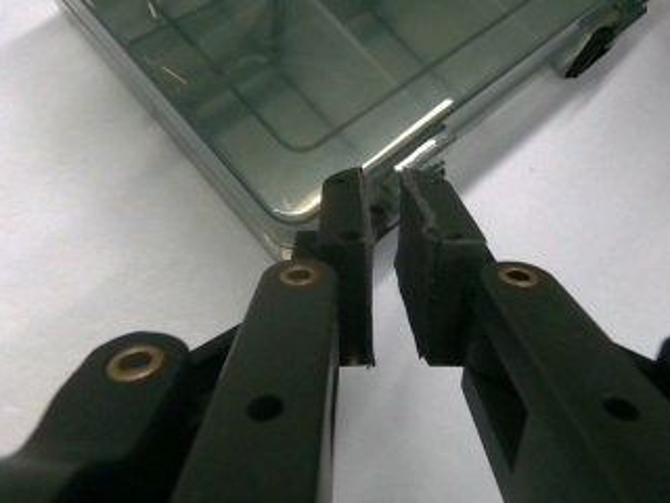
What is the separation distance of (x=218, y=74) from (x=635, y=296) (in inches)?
6.68

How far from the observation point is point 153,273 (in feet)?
0.454

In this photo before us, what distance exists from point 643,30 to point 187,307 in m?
0.228

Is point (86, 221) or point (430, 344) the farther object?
point (86, 221)

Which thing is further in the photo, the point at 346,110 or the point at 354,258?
the point at 346,110

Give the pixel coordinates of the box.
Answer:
(310,72)

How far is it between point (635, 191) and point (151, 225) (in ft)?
0.579

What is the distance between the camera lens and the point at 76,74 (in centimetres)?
15.6

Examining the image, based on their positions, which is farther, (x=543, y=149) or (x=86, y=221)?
(x=543, y=149)

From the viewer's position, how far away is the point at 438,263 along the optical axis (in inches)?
3.35

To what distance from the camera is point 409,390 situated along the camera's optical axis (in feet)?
0.449

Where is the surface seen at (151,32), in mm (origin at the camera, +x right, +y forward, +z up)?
(-66, 167, 79)

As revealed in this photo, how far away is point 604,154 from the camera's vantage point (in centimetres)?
17.4

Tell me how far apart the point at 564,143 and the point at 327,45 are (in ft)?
0.329

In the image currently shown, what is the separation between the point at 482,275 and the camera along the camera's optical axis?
0.080 metres

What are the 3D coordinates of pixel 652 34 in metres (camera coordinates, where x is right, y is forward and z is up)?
(0.145, 0.200, 0.099)

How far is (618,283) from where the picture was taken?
15.7cm

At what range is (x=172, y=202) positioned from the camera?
0.146m
